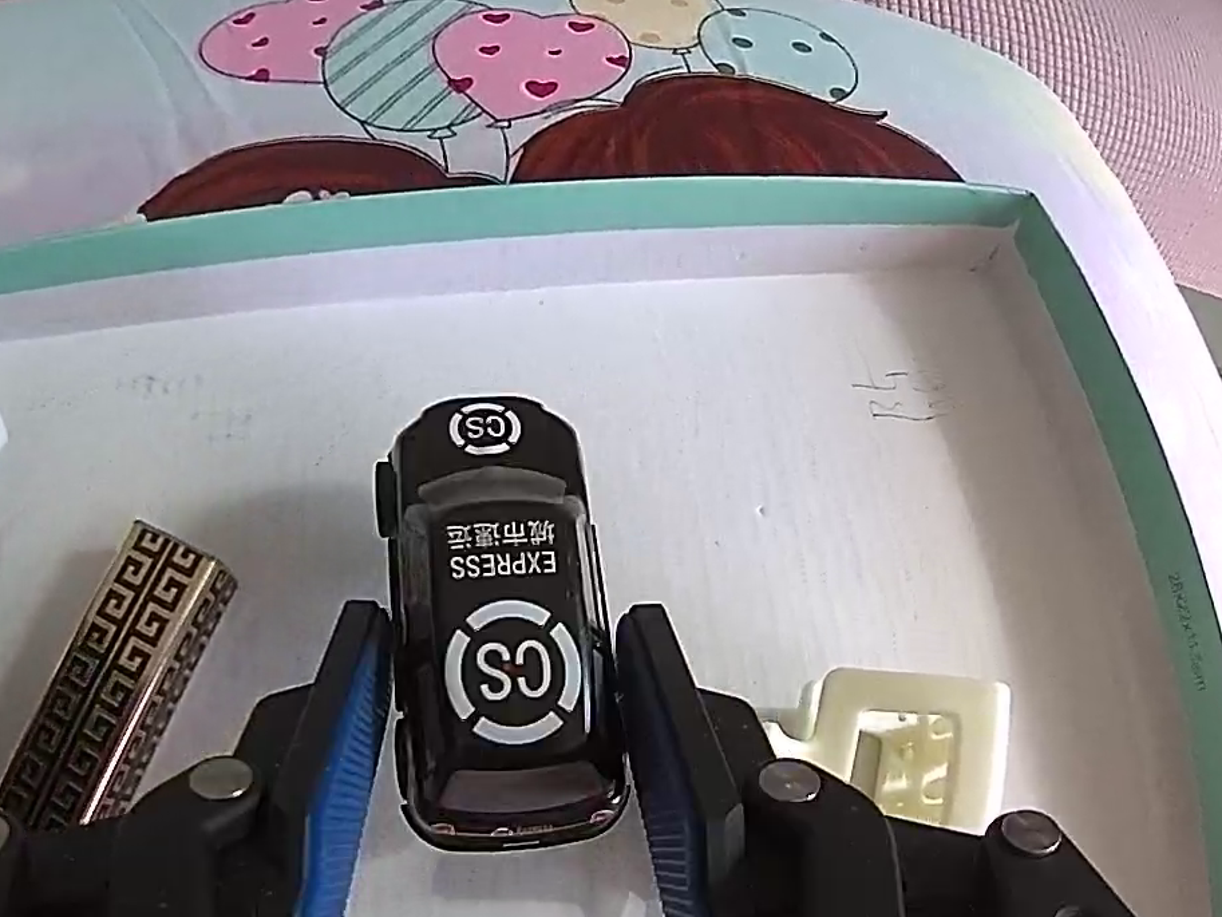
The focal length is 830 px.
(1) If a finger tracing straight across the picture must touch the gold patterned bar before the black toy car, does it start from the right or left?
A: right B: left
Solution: B
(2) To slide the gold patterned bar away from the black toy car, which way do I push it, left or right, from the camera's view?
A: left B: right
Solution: A
